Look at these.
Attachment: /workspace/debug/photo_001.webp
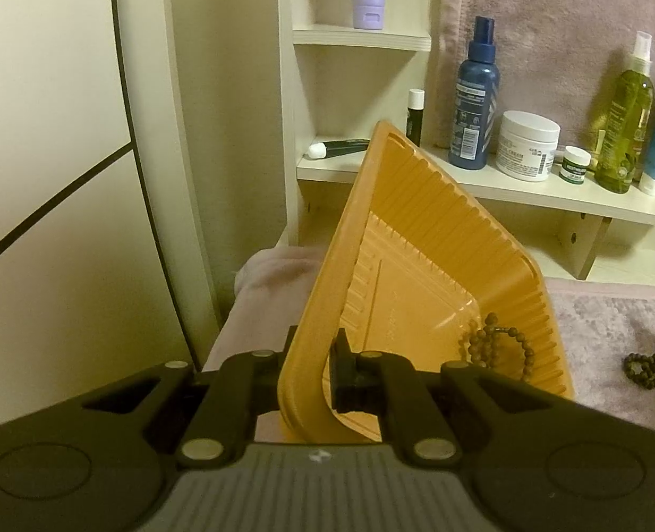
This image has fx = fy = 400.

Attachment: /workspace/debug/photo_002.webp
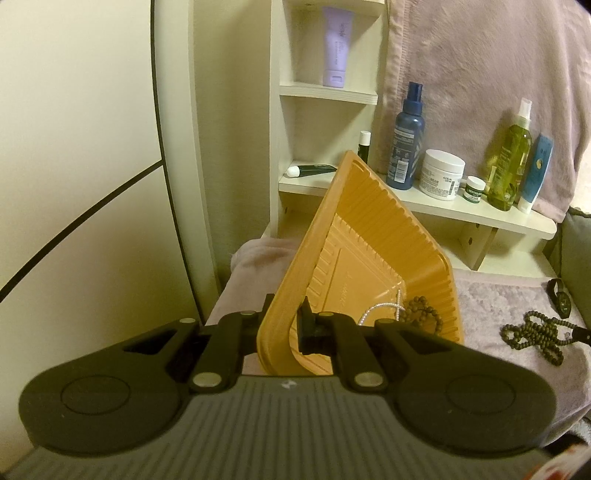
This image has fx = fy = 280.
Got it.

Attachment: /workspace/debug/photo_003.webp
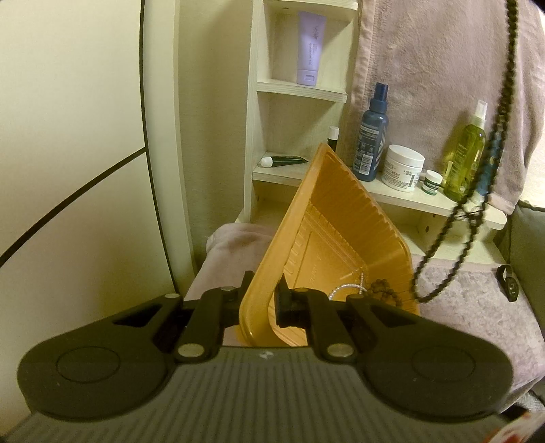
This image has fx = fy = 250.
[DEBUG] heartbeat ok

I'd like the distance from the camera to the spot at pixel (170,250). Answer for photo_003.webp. approximately 56.0 cm
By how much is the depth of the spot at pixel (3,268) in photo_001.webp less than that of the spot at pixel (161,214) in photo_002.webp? 17.5 cm
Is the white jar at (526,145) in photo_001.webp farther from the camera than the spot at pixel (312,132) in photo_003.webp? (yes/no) no
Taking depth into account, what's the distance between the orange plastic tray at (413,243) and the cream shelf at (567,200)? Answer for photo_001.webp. approximately 17.8 cm
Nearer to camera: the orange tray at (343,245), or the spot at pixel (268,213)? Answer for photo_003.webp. the orange tray at (343,245)
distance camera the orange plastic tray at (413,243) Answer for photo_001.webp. approximately 33.8 cm
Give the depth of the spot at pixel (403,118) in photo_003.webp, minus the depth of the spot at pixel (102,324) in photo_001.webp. -6.7 cm
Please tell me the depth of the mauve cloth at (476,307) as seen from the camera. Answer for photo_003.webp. approximately 30.7 cm
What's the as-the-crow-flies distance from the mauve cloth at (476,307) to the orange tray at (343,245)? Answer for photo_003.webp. approximately 28.5 cm
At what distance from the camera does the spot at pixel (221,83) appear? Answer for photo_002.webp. approximately 37.2 cm
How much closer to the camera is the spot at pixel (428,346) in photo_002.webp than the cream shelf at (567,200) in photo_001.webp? 27.5 cm
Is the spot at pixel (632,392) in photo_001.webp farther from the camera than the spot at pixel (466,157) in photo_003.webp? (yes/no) no
